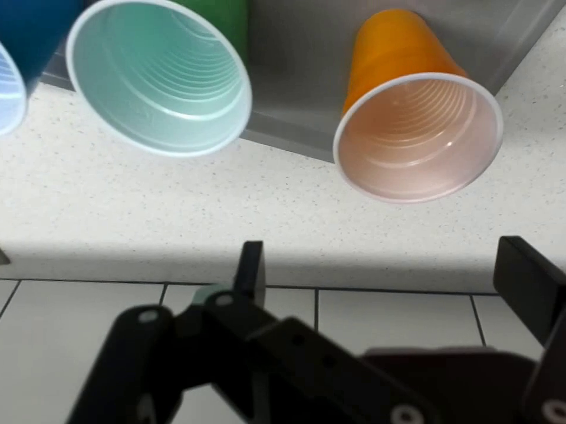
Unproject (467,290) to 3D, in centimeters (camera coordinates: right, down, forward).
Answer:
(24.1, 10.2, 55.5)

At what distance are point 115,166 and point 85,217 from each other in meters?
0.10

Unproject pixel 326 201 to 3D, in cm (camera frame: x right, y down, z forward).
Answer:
(4.6, -1.2, 45.1)

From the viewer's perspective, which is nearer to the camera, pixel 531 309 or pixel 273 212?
pixel 531 309

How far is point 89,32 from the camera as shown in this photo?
0.700 ft

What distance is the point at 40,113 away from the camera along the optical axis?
394 millimetres

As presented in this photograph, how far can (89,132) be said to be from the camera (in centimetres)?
40.6

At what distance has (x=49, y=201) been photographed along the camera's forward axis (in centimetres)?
48.2

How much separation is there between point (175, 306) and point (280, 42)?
0.38 metres

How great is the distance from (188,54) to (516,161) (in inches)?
11.99

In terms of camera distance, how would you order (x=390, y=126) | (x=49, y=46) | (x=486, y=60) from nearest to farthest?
1. (x=49, y=46)
2. (x=390, y=126)
3. (x=486, y=60)

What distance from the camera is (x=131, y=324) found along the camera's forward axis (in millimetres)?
104

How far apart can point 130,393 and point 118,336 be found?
20mm

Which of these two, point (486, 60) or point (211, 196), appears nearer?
point (486, 60)

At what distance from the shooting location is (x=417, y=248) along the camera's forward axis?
19.63 inches

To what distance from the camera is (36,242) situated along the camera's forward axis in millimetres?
540

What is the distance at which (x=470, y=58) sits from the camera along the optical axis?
32.0 cm

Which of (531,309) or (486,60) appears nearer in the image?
(531,309)

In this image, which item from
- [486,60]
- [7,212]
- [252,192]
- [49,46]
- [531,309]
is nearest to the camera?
[531,309]

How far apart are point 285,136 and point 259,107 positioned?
0.03 metres

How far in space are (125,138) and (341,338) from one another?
381mm

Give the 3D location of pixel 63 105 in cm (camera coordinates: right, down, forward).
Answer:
(-19.3, -9.4, 38.5)

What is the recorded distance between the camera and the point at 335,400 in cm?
7.4
